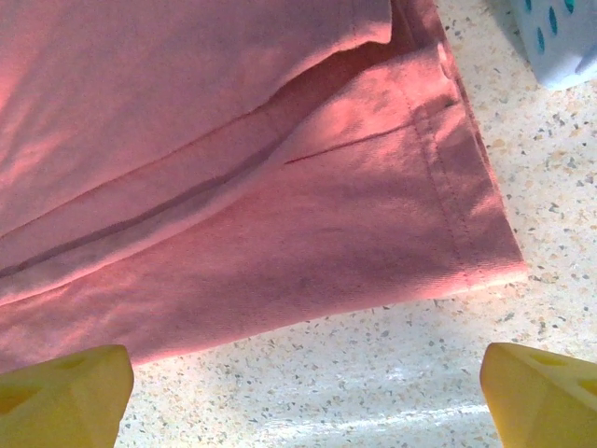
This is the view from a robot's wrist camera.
**In the image, to move the white perforated plastic basket at column 558, row 28 to the cloth at column 249, row 167, is the direction down or up?**
down

**Does the white perforated plastic basket at column 558, row 28 have to shift right or left so it's in the horizontal middle of the photo?**
left

**To end up at the white perforated plastic basket at column 558, row 28, should the cloth at column 249, row 167 be nudged left or right?**
right

**Hey, can you tell me whether the white perforated plastic basket at column 558, row 28 is closer to the camera or farther from it than the cloth at column 249, row 167?**
closer

